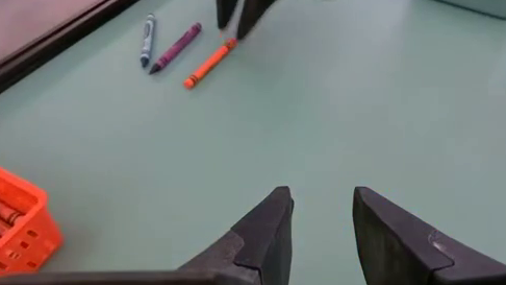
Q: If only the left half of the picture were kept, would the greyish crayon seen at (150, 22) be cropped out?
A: no
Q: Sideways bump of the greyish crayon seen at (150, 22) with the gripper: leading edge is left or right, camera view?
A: left
